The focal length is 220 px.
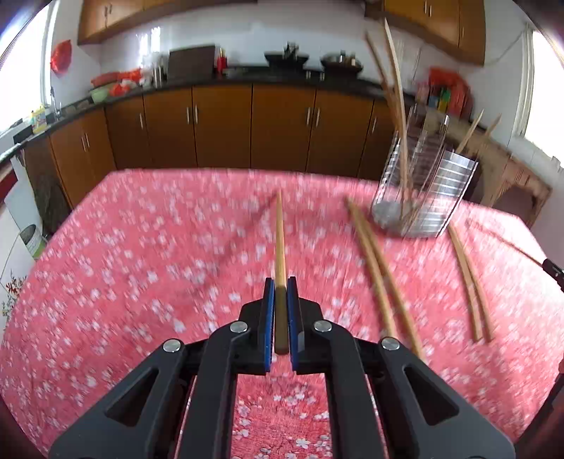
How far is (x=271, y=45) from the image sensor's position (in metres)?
1.271

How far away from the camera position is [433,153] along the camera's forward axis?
0.722 ft

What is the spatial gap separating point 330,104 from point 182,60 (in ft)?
4.227

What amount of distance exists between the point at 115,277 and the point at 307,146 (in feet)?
4.392

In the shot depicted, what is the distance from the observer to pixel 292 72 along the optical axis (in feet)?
3.938

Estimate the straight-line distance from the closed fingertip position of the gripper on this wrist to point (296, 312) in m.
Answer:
0.042

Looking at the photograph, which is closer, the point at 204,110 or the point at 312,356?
the point at 312,356

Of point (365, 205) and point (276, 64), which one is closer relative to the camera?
point (365, 205)

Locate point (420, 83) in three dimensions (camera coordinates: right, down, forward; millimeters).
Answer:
(1262, -1317, 1329)

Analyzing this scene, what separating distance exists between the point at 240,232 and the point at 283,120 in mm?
1173

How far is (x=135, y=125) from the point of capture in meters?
1.151

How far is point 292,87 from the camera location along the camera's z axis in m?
1.078

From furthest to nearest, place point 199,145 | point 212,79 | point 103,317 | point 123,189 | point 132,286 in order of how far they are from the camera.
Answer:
point 199,145
point 212,79
point 123,189
point 132,286
point 103,317

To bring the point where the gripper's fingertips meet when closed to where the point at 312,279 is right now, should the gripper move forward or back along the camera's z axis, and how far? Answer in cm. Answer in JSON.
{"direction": "forward", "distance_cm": 8.2}

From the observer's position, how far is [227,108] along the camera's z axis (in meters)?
1.151

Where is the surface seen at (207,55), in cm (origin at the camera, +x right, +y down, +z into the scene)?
(-59.4, -139.7, 125.8)

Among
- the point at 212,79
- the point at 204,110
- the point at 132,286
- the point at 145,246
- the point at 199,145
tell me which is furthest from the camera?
the point at 199,145

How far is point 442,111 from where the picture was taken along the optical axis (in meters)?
1.315

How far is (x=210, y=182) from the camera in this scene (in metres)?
0.338

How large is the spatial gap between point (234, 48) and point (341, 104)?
1031 millimetres

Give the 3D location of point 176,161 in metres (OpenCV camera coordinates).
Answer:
(-0.746, -0.485, 1.375)

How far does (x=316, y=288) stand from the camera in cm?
20.3

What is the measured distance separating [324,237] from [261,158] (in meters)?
1.240

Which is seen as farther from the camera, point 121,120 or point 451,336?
point 121,120

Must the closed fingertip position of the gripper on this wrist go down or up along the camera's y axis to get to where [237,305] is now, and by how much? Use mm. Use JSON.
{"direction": "down", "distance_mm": 33}

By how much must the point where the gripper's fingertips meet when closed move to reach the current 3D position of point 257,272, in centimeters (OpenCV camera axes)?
(-2.3, 0.8, 8.3)

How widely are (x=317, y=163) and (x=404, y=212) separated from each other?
1220mm
